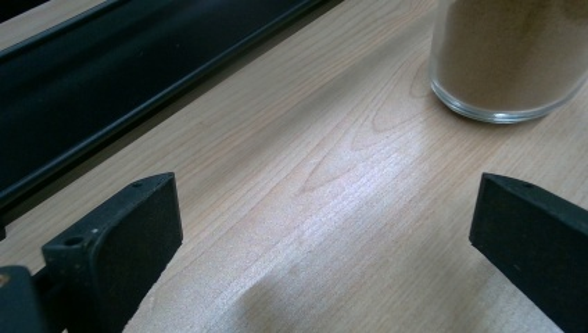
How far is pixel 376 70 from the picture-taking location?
218 millimetres

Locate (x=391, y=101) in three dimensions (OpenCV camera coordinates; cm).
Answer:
(6.4, -4.3, 19.6)

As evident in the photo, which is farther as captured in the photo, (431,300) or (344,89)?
(344,89)

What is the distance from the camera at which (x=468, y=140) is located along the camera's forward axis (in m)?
0.17

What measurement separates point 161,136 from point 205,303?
12.7 centimetres

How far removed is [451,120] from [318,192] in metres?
0.09

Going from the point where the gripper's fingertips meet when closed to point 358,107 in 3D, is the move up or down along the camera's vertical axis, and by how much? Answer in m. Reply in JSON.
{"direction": "up", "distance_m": 0.047}

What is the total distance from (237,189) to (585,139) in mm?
188

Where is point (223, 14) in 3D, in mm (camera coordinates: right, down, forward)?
(-66, -144, 282)

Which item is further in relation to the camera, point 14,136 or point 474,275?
point 14,136

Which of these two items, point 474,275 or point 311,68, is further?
point 311,68

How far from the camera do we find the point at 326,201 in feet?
0.54

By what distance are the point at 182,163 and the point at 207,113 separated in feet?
0.16

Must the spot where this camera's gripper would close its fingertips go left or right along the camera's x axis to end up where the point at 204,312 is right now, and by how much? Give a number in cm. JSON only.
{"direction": "left", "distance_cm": 5.2}

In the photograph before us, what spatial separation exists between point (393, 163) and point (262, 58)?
0.488 feet

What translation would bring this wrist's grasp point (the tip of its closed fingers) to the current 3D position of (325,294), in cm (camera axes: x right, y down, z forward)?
(0.5, 4.9, 2.0)

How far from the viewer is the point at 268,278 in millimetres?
144

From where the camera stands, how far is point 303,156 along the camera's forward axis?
7.22 inches

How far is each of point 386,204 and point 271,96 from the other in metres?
0.12

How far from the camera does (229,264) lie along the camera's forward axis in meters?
0.15

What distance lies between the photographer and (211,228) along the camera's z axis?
0.17 meters

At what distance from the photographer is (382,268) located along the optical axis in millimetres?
137

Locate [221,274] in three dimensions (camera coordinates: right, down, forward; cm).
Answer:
(-3.6, 5.3, 15.0)

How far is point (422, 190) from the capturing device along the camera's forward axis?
158mm

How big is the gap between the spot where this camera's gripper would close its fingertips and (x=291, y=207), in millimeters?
54
